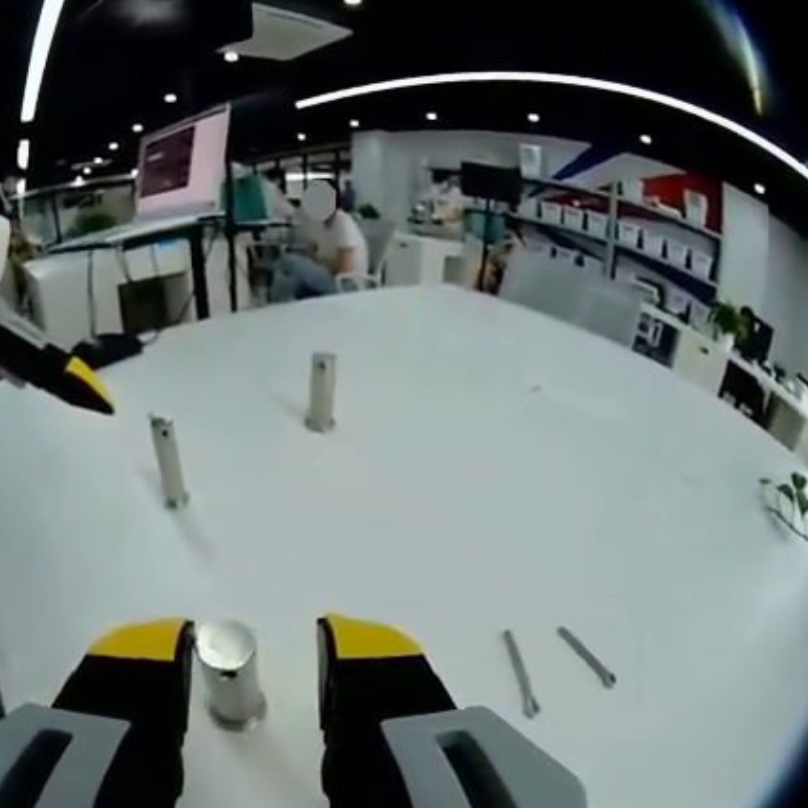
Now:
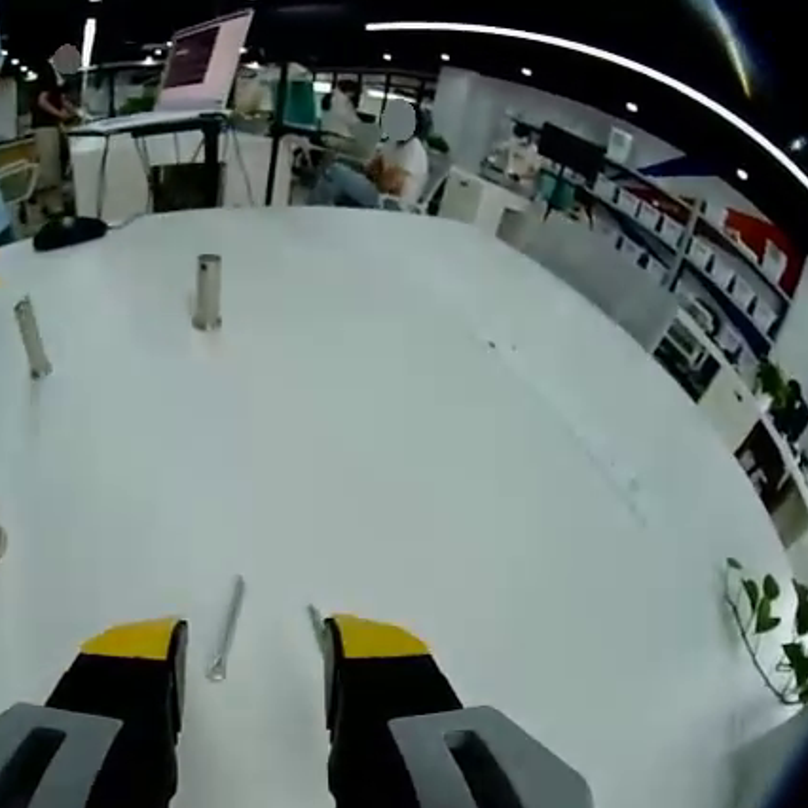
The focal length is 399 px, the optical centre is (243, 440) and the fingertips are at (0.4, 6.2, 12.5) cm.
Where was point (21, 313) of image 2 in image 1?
[162, 436]
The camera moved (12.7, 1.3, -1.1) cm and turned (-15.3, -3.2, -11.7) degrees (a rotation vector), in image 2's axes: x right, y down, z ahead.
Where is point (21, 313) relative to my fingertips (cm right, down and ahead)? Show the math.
In image 1: (162, 436)
Lens distortion: too large to triangulate
Estimated depth ≈ 23.8 cm
Right of the camera ≈ -15.5 cm
Down from the camera ≈ -8.9 cm
From the fingertips = (right, down, depth) - fingertips = (-15.5, -8.9, 23.8) - (0.4, 6.2, 12.5) = (-15.9, -15.1, 11.3) cm
Between the fingers? no
